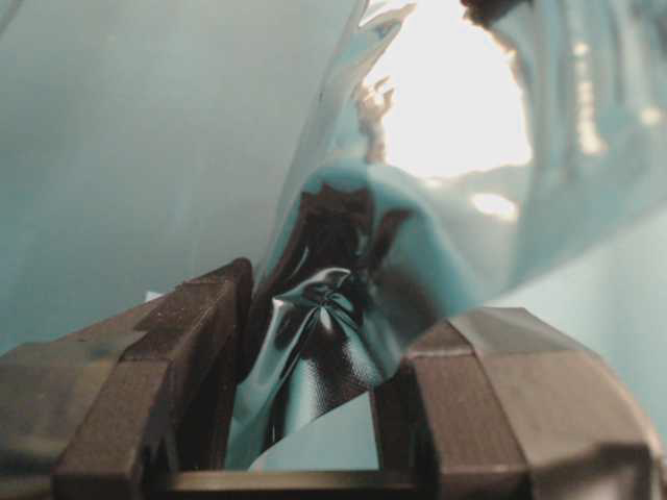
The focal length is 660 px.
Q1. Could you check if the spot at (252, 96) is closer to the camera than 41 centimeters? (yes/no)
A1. yes

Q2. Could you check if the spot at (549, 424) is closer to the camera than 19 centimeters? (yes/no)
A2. yes

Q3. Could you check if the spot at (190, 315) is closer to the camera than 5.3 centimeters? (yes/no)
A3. no

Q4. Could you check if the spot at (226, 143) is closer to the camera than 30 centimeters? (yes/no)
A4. yes

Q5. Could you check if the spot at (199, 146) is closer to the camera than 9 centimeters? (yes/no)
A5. no

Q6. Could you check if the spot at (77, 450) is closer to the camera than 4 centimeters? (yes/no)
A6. no

